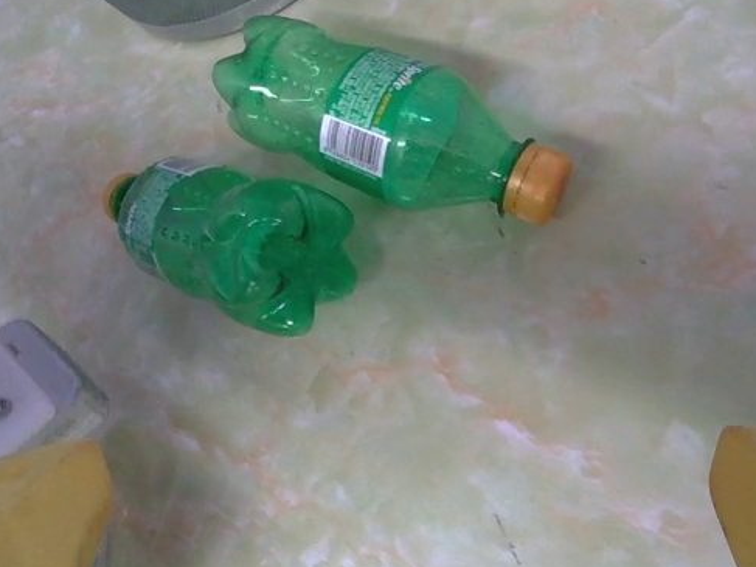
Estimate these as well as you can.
A sideways reach starts at the orange cap at pixel 542,171 and ends at the orange-capped green plastic bottle at pixel 381,118. Which image direction is that, right or left?

Left.

If the picture were reflected across its vertical centre line, is the orange-capped green plastic bottle at pixel 381,118 then to the left or right of the orange cap at pixel 542,171?

Right.

Is the arm more likely to bump nearby things while moving the orange cap at pixel 542,171 than while moving the orange-capped green plastic bottle at pixel 381,118?

No.

